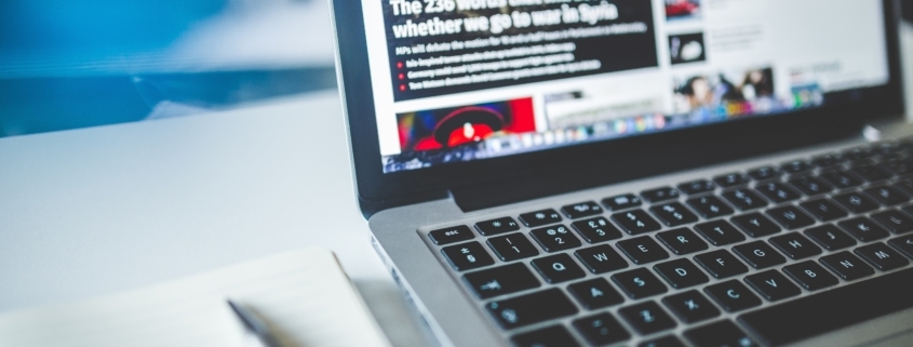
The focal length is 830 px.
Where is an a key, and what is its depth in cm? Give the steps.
Position in the image: (531, 308)
Endpoints: (489, 314), (573, 303)
Span in the image = √((573 - 489)² + (314 - 303)²) = 85 px
Actual span ≈ 2.6 cm
Distance from the camera = focal length · actual span / span in the image = 830 · 2.6 / 85 = 25.4 cm
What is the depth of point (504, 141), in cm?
35.0
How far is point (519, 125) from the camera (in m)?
0.353
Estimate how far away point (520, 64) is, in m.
0.350
